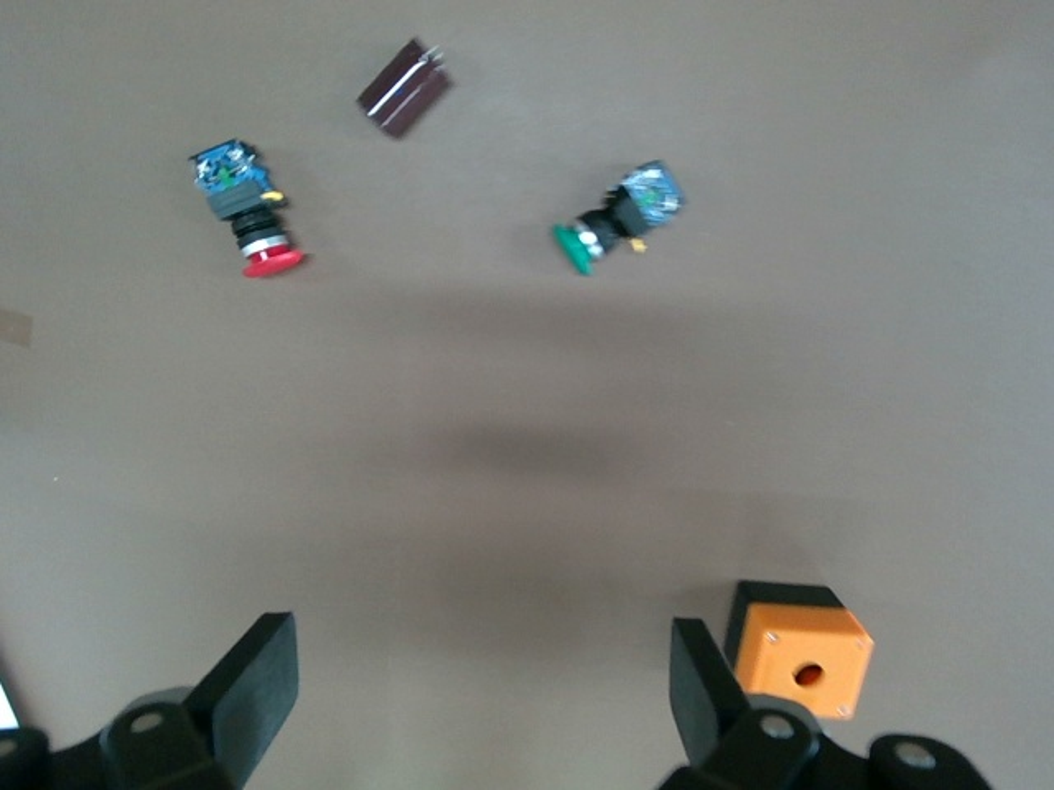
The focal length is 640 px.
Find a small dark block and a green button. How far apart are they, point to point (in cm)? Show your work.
Small dark block: pixel (404, 86), depth ≈ 37.5 cm
Green button: pixel (618, 214), depth ≈ 39.5 cm
Offset across the image ≈ 14.7 cm
Depth offset = 39.5 - 37.5 = 2.0 cm
Straight-line distance = √(offset across the image² + depth offset²) = √(14.7² + 2.0²) = 14.8 cm
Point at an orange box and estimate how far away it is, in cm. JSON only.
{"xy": [799, 652], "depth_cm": 44.7}
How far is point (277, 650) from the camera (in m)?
0.14
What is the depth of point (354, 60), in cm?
39.0
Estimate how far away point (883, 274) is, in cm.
42.8
